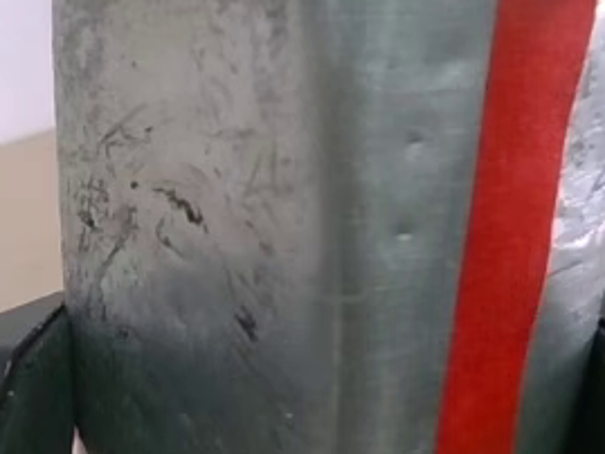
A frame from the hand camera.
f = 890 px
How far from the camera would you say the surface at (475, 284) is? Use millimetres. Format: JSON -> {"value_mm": 70}
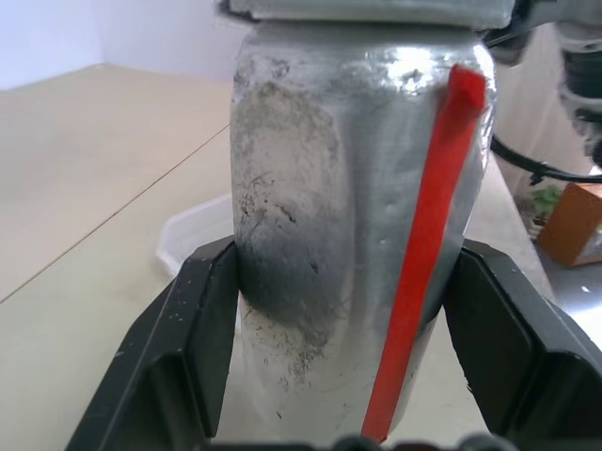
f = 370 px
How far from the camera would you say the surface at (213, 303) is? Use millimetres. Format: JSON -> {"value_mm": 73}
